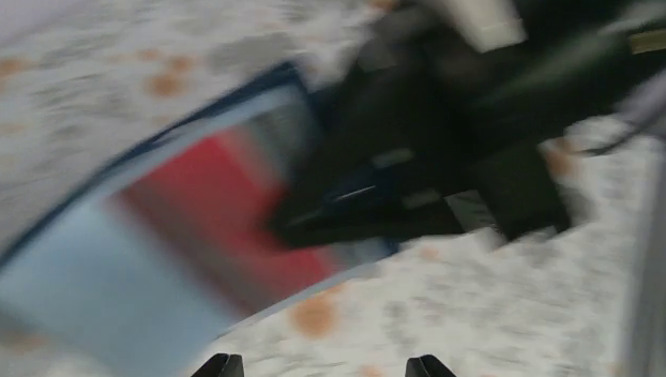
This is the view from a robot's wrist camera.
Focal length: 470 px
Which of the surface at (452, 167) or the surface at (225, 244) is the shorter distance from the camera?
the surface at (452, 167)

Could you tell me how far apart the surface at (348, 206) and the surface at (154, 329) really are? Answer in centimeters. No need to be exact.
about 10 cm

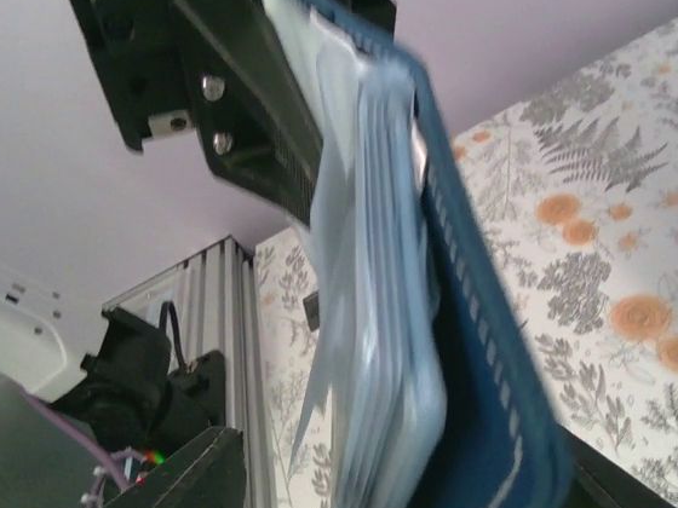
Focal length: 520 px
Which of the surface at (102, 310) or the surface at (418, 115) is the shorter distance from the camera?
the surface at (418, 115)

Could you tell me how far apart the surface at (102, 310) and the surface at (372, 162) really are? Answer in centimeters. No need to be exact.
about 39 cm

